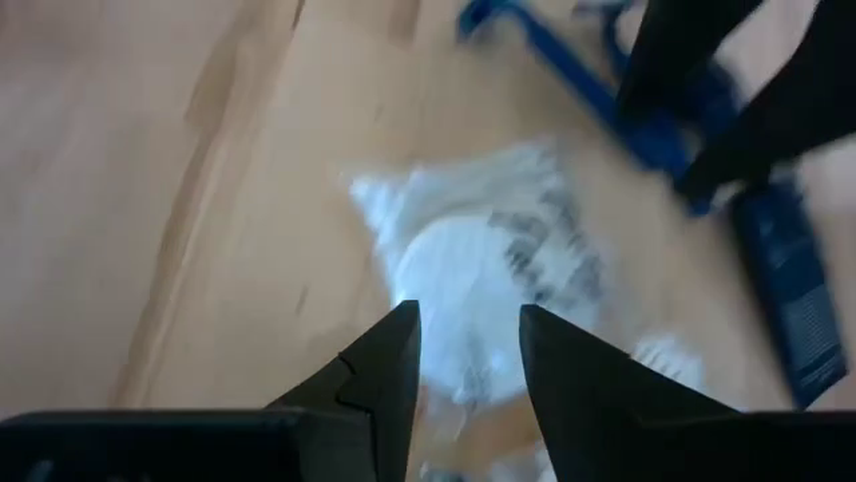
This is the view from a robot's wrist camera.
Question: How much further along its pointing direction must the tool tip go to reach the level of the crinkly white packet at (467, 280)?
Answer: 4.8 centimeters.

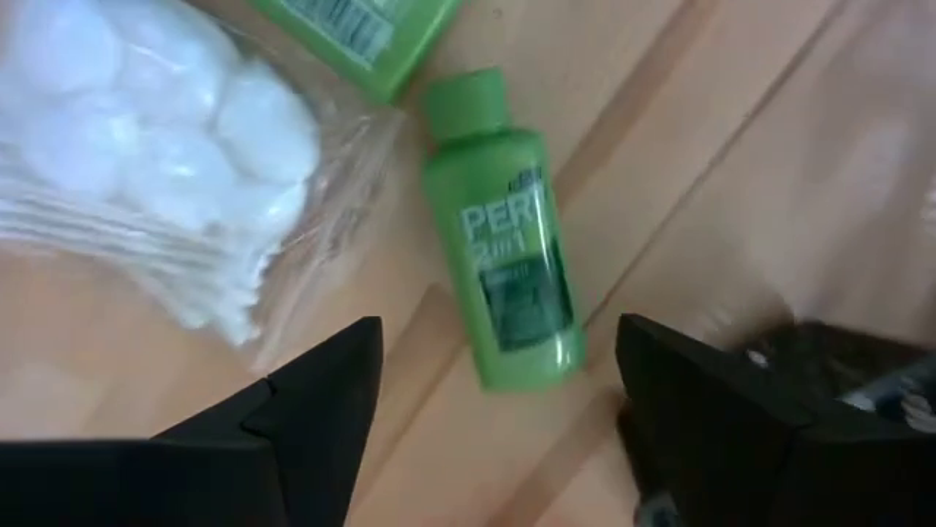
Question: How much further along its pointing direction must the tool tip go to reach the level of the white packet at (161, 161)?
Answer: 3.1 centimeters.

